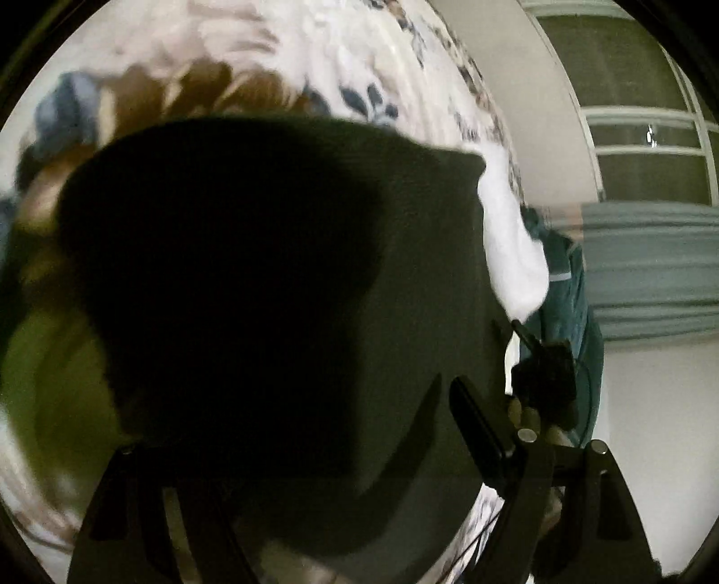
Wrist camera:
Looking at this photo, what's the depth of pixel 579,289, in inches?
It's about 25.2 inches away.

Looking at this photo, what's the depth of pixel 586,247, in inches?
It's about 40.2 inches away.

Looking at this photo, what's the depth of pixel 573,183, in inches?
It's about 40.2 inches away.

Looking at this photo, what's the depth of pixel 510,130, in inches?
It's about 41.9 inches away.

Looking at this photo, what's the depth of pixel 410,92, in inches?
It's about 8.0 inches away.

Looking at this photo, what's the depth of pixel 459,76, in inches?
It's about 16.8 inches away.

